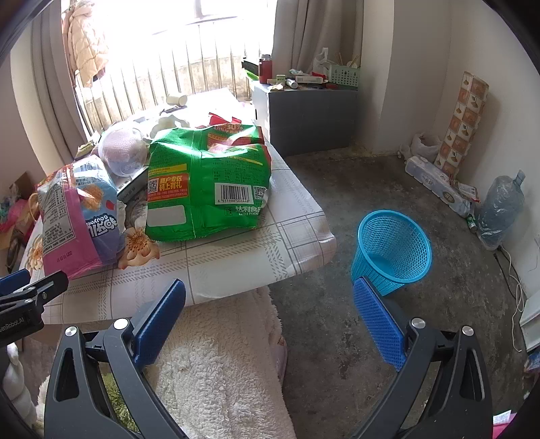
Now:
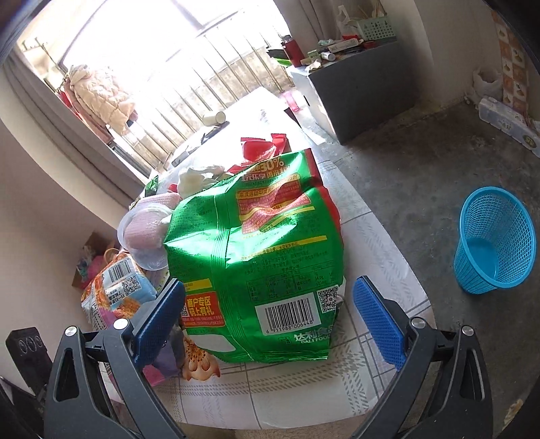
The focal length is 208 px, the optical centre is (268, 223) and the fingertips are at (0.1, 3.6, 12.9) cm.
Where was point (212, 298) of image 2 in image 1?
[184, 176]
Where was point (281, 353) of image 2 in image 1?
[221, 226]
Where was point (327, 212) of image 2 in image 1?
[264, 156]
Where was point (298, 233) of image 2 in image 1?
[247, 156]
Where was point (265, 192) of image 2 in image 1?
[226, 139]
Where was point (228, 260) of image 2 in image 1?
[202, 156]
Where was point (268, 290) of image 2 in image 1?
[225, 175]
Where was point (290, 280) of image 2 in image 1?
[239, 174]
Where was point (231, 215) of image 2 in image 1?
[202, 143]
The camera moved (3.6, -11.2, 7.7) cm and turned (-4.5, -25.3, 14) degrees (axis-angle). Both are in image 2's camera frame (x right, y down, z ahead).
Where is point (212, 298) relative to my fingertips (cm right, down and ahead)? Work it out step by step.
Same point in image 1: (184, 176)
Lens distortion: small
With the camera's turn undone = (184, 176) rotated by (4.5, 25.3, -14) degrees = (269, 173)
Disparity in y = 173 − 298 = -125 px
Pixels from centre = 173 − 223 = -50 px
Depth = (focal length × move down − pixels from centre × move ahead) / disparity = (208 × (-11.2) − (-50) × 7.7) / (-125) = (-2329.6 − (-385)) / (-125) = -1944.6 / (-125) = 15.6 cm
Right of the camera ≈ -4.5 cm
Down from the camera ≈ 6.0 cm
Offset = (right, down, depth) − fingertips = (-4.5, 6.0, 15.6) − (0.1, 3.6, 12.9) = (-4.6, 2.4, 2.7) cm
Between the fingers? no
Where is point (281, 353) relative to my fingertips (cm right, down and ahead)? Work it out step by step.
Same point in image 1: (221, 226)
Lens distortion: too large to triangulate
Estimated depth ≈ 13.7 cm
Right of the camera ≈ 1.0 cm
Down from the camera ≈ 9.9 cm
Offset = (right, down, depth) − fingertips = (1.0, 9.9, 13.7) − (0.1, 3.6, 12.9) = (0.9, 6.3, 0.8) cm
Between the fingers? no
